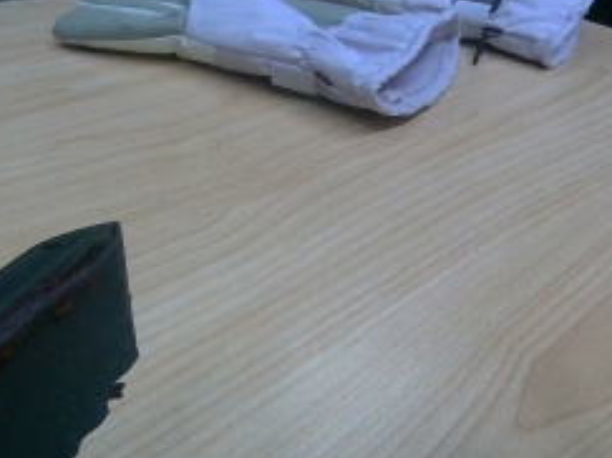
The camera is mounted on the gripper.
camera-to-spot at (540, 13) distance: 14 inches
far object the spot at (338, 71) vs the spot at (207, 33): the spot at (207, 33)
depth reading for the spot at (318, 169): 10 inches
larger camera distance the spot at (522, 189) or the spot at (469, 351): the spot at (522, 189)
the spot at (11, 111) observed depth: 11 inches
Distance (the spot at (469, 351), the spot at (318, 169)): 4 inches
